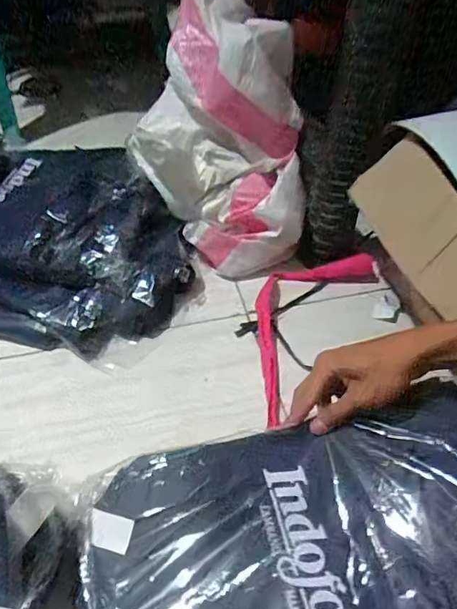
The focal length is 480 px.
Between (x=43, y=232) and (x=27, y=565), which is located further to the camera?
(x=43, y=232)

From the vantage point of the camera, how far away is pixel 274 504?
0.453 meters

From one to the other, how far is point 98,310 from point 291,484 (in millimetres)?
397

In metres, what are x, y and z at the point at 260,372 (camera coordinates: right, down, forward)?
(0.047, 0.105, 0.706)

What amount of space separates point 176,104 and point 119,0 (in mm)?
421

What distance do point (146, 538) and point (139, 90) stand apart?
124.0 centimetres

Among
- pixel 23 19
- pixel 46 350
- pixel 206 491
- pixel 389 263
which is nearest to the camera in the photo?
pixel 206 491

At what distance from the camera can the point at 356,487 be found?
0.441 m

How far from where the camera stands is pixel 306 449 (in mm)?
477

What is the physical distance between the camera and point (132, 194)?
0.812 metres

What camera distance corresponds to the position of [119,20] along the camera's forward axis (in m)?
1.192

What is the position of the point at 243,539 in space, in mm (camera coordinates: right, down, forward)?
(15, 230, 433)

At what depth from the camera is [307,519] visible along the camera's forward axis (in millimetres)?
446

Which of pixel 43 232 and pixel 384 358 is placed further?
pixel 43 232

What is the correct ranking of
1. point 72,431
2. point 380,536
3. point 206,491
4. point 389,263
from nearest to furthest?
1. point 380,536
2. point 206,491
3. point 72,431
4. point 389,263

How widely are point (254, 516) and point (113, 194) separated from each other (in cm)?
55.3

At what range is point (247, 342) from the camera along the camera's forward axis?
2.446ft

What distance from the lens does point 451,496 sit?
0.409 metres

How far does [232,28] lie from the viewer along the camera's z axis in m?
0.732

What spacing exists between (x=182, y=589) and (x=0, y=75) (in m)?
1.137

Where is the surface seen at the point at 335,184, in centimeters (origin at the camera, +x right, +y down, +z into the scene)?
(16.3, -17.3, 78.9)

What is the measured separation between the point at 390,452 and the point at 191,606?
0.237 meters

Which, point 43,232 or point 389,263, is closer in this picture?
point 43,232
